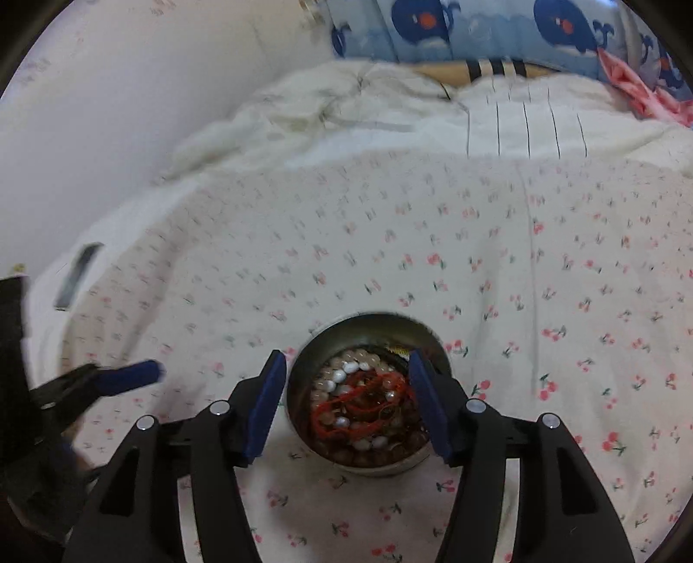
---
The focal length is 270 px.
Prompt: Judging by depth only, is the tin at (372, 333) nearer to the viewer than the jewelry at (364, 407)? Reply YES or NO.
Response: NO

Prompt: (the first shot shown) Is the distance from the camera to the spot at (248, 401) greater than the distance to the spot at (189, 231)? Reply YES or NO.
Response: NO

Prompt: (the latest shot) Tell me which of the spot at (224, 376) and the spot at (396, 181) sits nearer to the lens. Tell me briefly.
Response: Going with the spot at (224, 376).

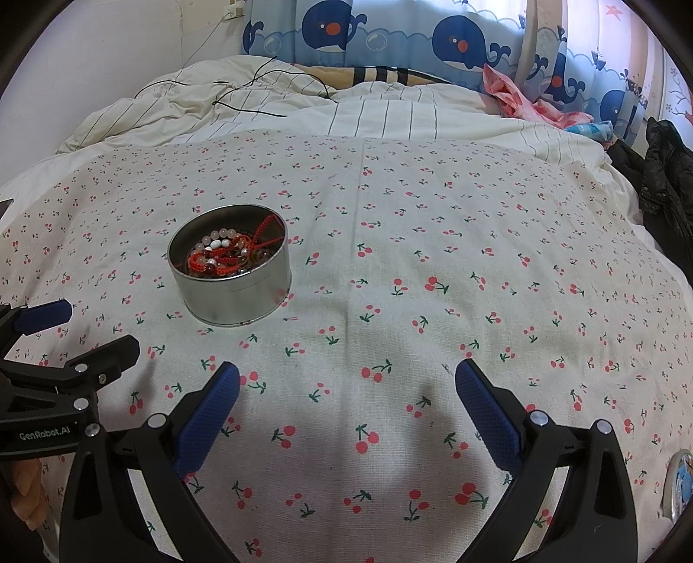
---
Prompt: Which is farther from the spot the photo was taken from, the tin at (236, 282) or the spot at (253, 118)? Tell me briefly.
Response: The spot at (253, 118), by depth.

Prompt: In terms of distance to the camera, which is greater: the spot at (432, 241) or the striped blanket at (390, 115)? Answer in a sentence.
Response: The striped blanket at (390, 115) is further away.

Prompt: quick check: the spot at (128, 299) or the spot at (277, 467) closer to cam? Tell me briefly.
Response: Closer: the spot at (277, 467)

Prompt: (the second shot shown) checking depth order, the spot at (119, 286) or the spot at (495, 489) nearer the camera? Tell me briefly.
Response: Looks like the spot at (495, 489).

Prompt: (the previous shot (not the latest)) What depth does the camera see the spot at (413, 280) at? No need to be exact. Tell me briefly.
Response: Close to 23 centimeters.

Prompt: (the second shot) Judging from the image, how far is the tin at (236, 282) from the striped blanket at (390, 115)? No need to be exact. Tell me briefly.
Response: approx 52 centimeters

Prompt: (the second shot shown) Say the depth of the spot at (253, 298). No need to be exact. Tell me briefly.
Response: 18 centimeters.

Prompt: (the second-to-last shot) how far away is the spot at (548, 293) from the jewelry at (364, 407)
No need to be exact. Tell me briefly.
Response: Approximately 16 centimeters.

